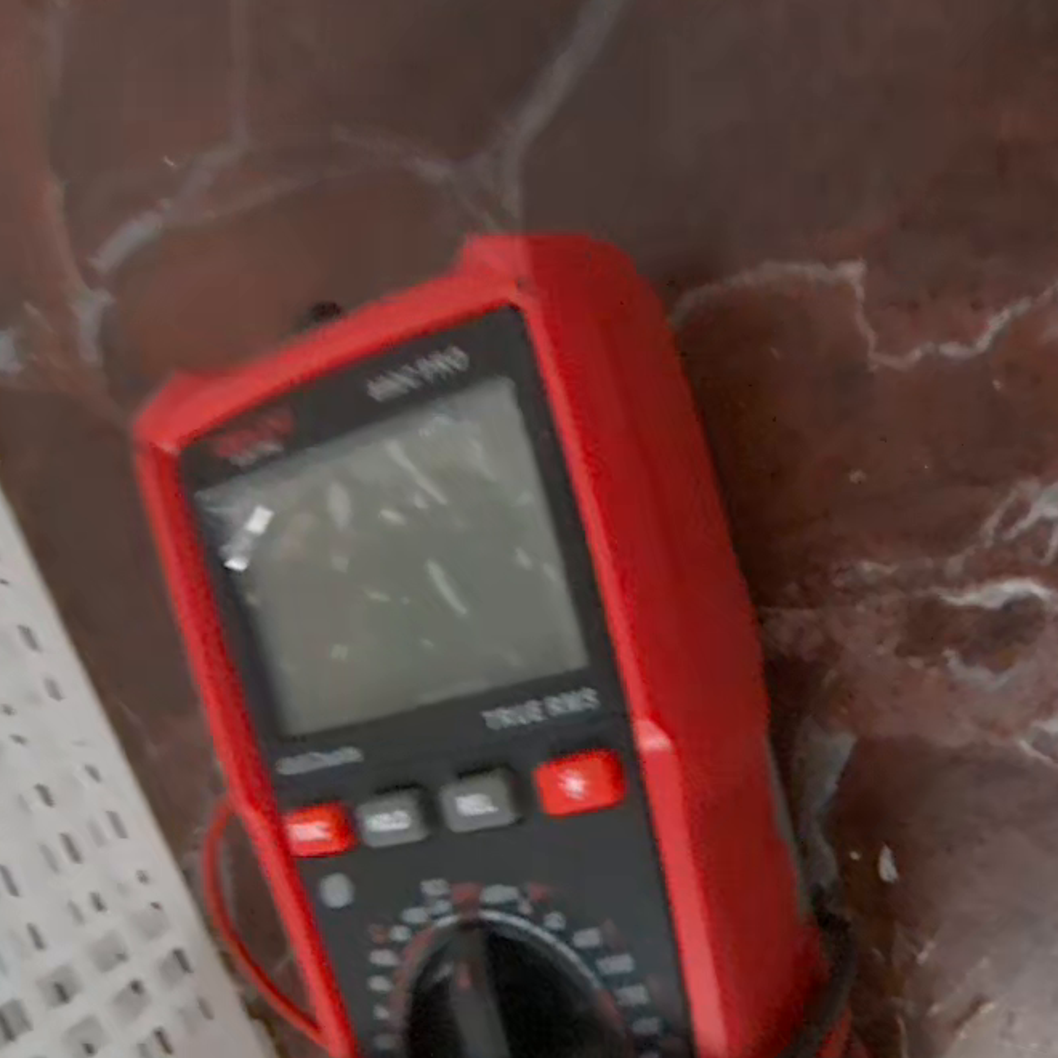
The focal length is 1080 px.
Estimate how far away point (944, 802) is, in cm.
17.8
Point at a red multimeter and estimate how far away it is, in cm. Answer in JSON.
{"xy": [436, 499], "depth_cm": 14.8}
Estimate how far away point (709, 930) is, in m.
0.142
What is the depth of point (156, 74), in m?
0.211
